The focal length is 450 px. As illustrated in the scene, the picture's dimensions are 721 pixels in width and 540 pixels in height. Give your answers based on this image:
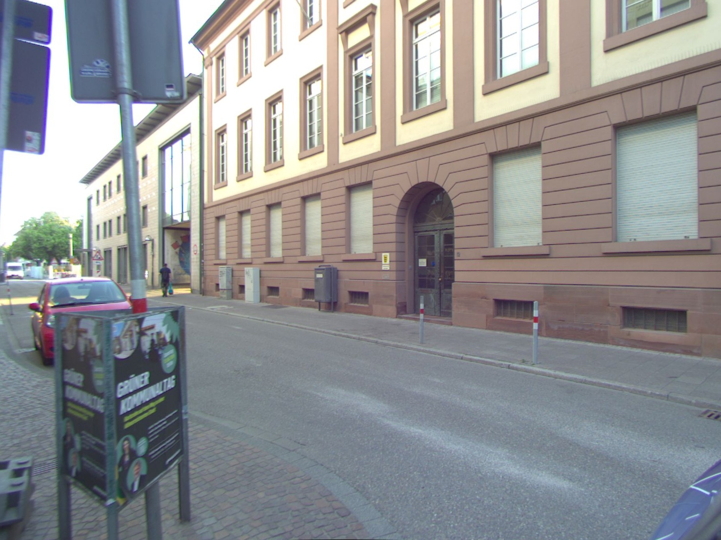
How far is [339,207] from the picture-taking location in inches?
588

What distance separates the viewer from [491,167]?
35.3 ft

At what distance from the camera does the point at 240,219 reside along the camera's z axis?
68.7ft

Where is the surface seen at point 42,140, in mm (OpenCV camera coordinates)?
(-1886, -740, 2579)

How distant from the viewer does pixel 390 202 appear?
43.2 feet

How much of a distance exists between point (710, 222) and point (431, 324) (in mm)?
5893

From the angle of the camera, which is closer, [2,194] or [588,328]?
[2,194]

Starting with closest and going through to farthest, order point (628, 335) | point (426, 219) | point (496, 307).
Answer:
1. point (628, 335)
2. point (496, 307)
3. point (426, 219)

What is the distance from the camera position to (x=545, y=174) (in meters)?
9.54

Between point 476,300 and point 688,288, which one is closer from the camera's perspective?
point 688,288

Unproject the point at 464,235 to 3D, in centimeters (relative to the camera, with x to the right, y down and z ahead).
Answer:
(259, -84, 1125)

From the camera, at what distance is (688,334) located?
7.79 metres

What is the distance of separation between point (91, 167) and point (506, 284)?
4816 cm

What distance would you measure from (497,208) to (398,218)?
3.13m

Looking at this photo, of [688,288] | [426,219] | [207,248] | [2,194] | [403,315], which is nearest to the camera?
[2,194]

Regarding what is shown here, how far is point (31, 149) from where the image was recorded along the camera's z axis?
2.56 meters

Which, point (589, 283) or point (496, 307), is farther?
point (496, 307)

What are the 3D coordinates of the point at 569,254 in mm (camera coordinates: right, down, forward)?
(4270, -321, 9300)

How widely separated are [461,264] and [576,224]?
9.58 feet

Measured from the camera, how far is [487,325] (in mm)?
10724

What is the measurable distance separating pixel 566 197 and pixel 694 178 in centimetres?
209

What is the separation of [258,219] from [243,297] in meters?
3.65

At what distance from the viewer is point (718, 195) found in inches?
295
